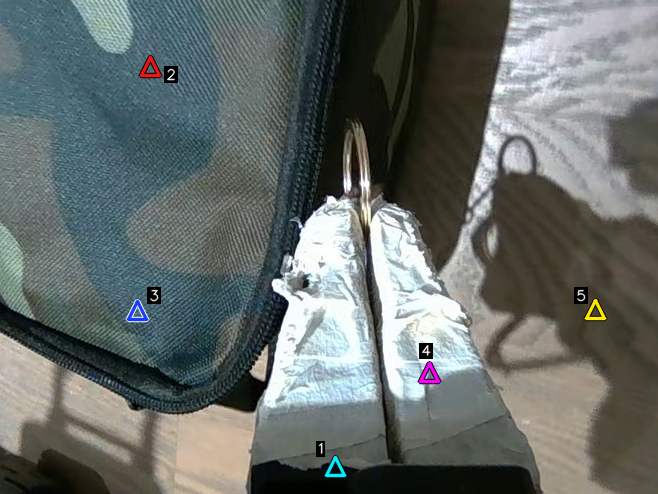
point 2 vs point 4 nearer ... point 4
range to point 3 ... 168 millimeters
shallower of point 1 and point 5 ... point 1
